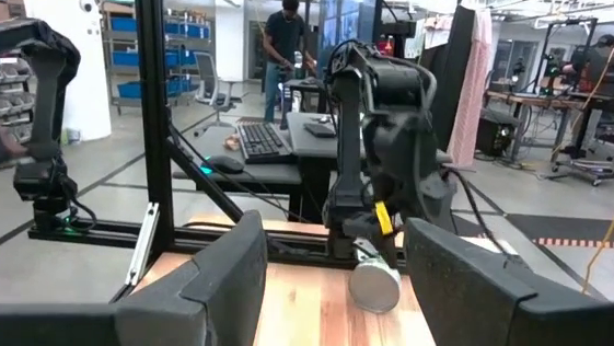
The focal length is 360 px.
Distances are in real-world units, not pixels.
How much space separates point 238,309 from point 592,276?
3.038 metres

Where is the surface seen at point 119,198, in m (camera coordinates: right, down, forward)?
(-1.503, 0.206, 2.840)

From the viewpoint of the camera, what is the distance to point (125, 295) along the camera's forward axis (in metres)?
0.595

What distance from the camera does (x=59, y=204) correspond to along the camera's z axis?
2.352 feet

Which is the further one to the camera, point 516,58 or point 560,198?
point 516,58

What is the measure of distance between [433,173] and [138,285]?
1.730ft

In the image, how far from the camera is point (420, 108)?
0.464m

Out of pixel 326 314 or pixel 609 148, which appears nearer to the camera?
pixel 326 314

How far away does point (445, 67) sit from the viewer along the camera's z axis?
3.321 m

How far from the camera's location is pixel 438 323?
8.7cm

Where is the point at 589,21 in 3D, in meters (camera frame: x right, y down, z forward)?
(3.555, -1.911, 4.438)

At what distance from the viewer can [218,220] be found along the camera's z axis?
0.843 metres

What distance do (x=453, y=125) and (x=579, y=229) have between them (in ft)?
4.568

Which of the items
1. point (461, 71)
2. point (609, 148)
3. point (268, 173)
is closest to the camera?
point (268, 173)

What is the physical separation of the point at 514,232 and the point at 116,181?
3.448 m

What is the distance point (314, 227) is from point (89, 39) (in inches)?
164.39

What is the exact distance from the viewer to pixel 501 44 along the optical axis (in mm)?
5019

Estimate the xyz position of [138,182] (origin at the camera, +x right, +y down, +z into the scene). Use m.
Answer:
(-1.521, 0.084, 3.193)

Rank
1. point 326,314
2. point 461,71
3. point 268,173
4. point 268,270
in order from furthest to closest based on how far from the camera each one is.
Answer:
point 461,71 > point 268,173 > point 268,270 > point 326,314

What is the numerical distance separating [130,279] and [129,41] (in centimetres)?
538.8

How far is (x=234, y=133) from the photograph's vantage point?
1.363 meters

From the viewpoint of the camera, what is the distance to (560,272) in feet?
7.876

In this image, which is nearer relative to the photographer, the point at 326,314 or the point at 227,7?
the point at 326,314
